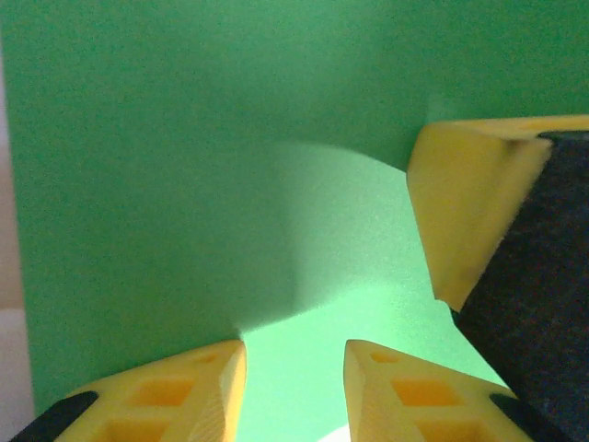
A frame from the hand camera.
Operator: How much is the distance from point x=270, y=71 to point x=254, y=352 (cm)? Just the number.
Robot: 6.8
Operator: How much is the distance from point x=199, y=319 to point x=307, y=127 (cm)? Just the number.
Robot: 4.7
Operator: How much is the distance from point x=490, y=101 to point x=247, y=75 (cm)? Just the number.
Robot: 7.5
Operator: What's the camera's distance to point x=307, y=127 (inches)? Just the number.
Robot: 3.1
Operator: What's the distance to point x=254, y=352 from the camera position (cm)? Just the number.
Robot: 9.5
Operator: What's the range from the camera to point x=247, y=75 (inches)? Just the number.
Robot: 2.6
